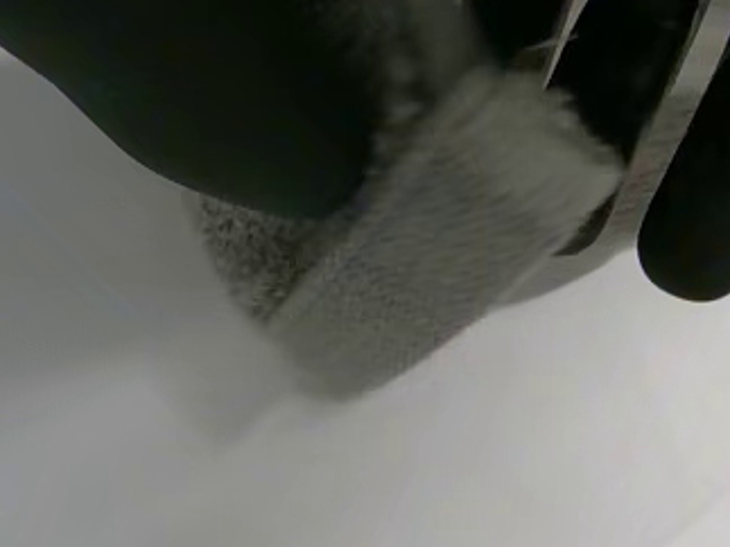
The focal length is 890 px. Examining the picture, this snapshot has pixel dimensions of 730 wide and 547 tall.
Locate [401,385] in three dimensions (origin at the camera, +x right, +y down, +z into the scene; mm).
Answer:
(10, 30, 243)

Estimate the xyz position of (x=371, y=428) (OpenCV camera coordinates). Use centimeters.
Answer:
(0.2, 4.1, 23.8)

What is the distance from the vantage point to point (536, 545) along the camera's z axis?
0.265 m

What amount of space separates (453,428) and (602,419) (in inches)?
2.32

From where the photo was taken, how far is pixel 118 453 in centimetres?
20.7

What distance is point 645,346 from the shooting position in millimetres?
294

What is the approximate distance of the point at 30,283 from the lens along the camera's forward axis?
7.87 inches

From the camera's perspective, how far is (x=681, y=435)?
299 mm

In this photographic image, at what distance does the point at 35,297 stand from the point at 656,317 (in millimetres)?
198

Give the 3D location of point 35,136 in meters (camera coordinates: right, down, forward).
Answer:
(-0.073, -0.030, 0.202)

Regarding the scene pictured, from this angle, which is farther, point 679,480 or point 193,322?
point 679,480

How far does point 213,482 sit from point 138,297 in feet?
0.157

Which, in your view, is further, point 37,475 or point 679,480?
point 679,480

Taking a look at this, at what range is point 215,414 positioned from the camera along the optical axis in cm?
21.8

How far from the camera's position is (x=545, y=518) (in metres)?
0.267

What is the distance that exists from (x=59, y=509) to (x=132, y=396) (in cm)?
2.9

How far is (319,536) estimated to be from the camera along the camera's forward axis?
0.229 metres

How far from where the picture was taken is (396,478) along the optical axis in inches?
9.48

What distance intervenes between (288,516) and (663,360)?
14.4 cm

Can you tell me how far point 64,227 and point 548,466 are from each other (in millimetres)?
155
